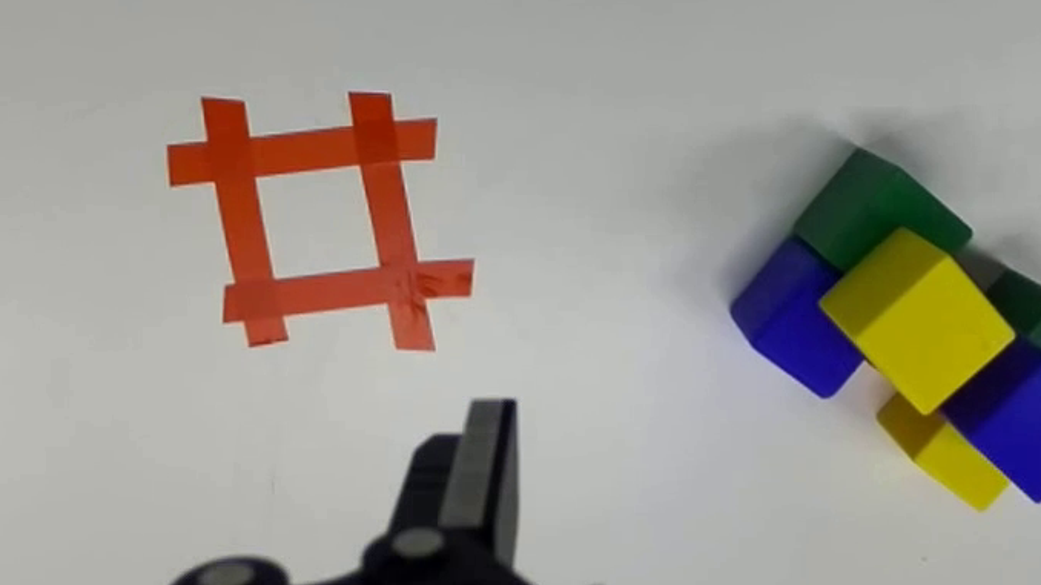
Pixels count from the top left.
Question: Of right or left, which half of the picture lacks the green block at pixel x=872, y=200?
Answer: left

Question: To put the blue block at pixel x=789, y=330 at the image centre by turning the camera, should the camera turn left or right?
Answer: right

